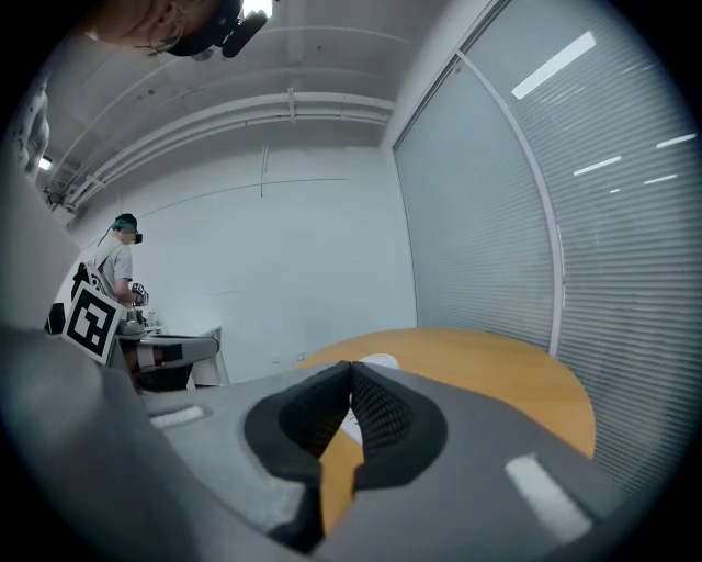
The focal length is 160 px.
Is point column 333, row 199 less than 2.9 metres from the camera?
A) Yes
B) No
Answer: A
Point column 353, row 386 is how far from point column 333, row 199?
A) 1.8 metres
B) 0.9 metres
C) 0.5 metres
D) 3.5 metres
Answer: A
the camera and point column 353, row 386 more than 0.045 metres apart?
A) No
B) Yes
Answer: B
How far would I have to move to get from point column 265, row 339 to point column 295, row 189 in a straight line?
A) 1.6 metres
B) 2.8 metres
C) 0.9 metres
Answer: A
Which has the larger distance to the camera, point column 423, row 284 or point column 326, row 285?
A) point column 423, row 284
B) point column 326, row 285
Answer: B
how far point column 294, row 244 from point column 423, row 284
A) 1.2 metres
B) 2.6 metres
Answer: A
